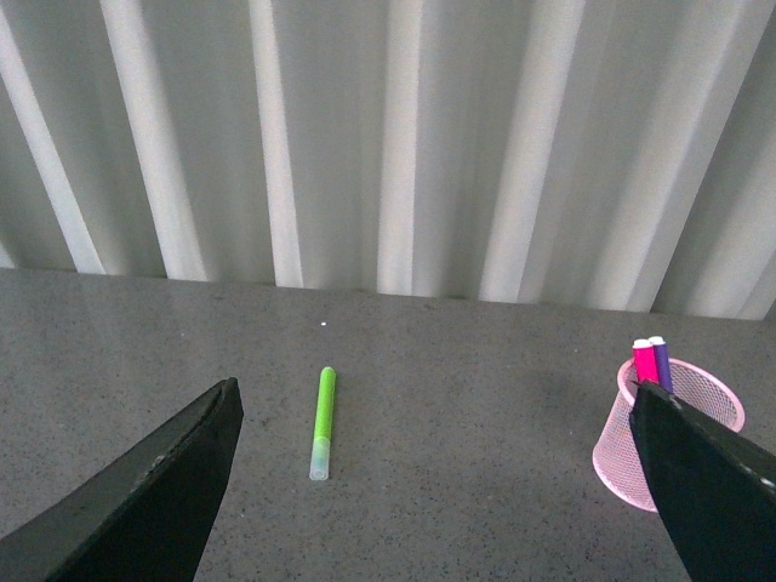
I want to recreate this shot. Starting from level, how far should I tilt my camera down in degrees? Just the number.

30

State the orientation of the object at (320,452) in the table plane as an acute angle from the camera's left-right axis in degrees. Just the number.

88

